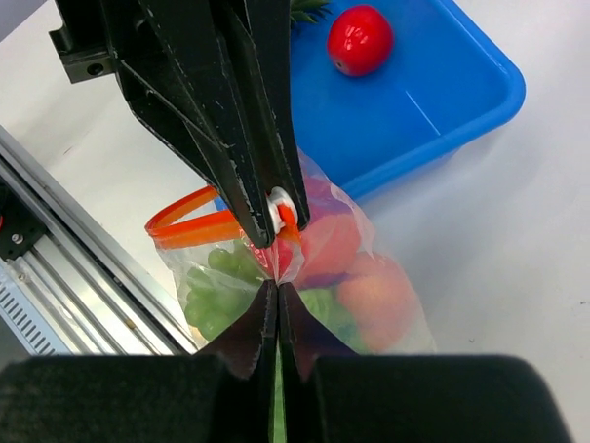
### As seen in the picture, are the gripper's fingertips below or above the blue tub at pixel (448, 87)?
Below

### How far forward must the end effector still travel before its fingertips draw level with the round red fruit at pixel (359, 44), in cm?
39.4 cm

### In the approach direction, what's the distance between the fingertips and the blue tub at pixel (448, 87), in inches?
12.8 in

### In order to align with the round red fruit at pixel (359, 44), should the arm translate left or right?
Right

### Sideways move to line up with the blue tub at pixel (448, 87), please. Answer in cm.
Right: 19.2 cm

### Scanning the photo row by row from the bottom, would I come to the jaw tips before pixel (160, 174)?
Yes

